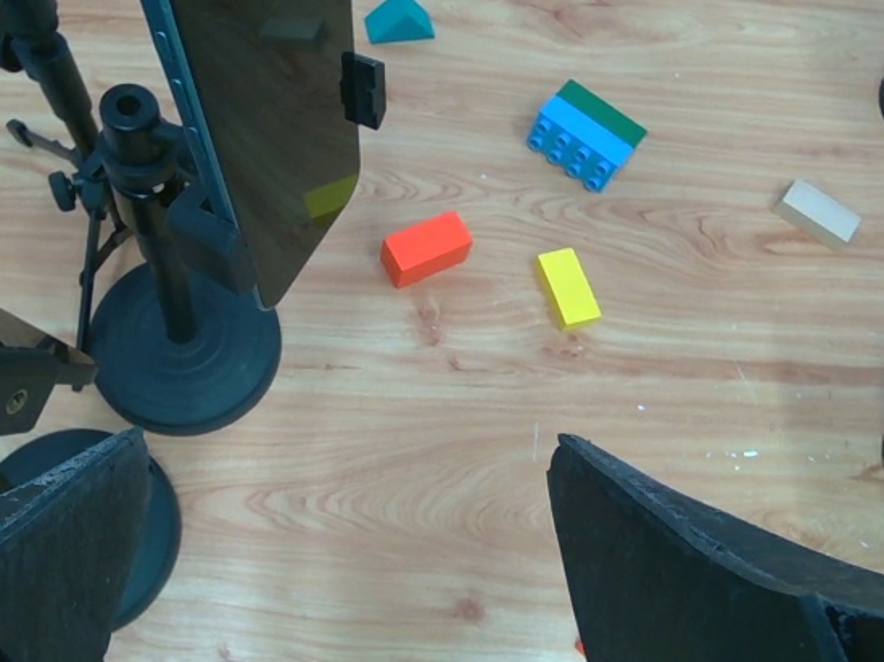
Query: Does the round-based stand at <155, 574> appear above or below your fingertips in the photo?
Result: below
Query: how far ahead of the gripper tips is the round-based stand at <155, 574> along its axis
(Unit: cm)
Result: approximately 6.2 cm
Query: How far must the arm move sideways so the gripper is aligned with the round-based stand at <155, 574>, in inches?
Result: 4.1 in to the left
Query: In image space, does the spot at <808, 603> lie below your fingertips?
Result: yes
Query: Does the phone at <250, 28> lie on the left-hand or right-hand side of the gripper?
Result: left
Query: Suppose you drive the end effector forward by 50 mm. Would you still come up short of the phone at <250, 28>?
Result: yes
